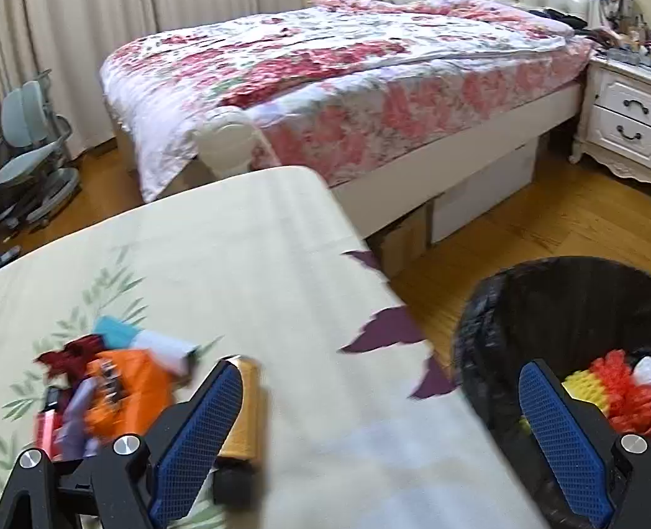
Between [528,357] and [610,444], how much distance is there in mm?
288

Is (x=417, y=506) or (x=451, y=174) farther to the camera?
(x=451, y=174)

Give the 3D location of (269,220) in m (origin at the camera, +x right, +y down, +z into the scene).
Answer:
(-0.044, -0.034, 0.296)

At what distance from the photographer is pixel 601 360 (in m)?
0.29

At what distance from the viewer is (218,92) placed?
23.51 inches

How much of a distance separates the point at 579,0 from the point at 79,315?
226.2 cm

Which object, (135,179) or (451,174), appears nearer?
(451,174)

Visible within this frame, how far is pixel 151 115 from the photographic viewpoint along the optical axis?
653 mm

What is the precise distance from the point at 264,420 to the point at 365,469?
0.05 metres

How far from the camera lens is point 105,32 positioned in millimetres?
1953

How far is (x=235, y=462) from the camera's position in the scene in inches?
5.53

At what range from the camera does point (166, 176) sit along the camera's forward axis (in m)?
0.56

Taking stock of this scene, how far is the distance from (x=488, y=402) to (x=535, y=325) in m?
0.13

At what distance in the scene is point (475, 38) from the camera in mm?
934

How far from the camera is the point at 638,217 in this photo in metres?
1.18

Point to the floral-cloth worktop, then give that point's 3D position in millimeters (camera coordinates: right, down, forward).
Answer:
(394,483), at (26, 93, 142)

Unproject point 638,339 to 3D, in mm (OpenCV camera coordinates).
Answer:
(318, 79, 293)

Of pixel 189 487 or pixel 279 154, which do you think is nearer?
pixel 189 487
